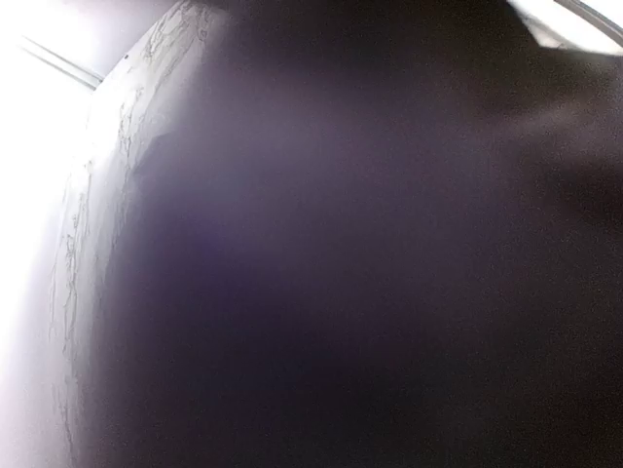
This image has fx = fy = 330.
Q: Along the viewing direction, how far away is the spot at 349,160?
A: 6 inches
Q: In terms of distance from the camera, by what margin does the spot at 293,145 exceed the spot at 568,415?
A: 4 inches
Q: If I'm looking through this camera, how far away is the spot at 75,342?
A: 10 inches
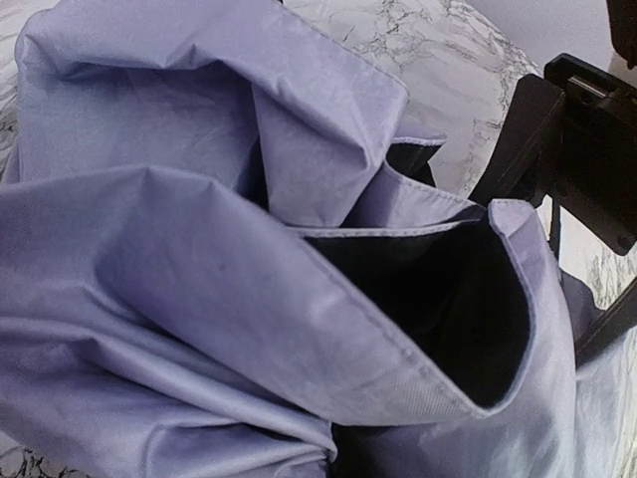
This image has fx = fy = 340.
Q: Along the viewing direction, how far away is the spot at 489,58?
A: 12 inches
Q: If I'm looking through this camera, how far away is the spot at 603,330?
A: 3 inches
